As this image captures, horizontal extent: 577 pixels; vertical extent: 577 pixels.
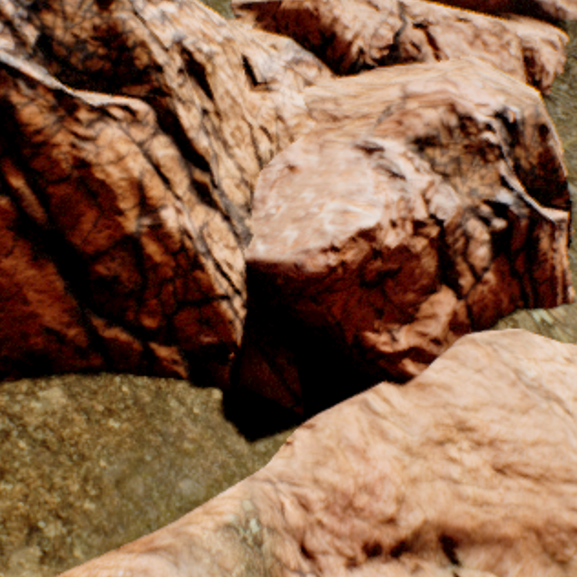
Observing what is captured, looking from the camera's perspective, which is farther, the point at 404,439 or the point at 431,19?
the point at 431,19

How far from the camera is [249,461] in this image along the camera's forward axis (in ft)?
56.6

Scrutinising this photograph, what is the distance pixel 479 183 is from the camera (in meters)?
20.9

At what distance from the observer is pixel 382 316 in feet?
63.3

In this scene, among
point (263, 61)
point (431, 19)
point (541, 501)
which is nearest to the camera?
point (541, 501)

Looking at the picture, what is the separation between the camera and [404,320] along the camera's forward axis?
1959 centimetres

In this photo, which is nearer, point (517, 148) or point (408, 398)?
point (408, 398)

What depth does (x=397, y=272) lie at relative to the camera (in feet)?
62.7

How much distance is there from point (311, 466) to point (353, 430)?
1704 mm

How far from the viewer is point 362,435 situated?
1769 cm

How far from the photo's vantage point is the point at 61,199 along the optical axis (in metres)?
15.5

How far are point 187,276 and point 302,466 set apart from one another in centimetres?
646

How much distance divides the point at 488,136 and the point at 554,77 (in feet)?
60.6

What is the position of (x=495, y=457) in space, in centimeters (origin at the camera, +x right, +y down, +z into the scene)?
(609, 496, 1787)

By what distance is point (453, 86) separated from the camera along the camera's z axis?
75.9ft

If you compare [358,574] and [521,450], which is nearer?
[358,574]

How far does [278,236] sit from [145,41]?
24.0 feet

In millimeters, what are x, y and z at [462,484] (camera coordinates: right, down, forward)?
(4926, 5553, 17194)

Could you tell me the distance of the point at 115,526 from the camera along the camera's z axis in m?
15.0

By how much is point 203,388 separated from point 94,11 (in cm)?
1181

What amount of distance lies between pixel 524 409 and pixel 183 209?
1225cm

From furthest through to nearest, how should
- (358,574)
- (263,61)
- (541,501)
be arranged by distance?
(263,61) > (541,501) > (358,574)

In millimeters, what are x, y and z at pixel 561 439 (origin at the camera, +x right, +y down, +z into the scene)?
(8355, 4588, 18611)
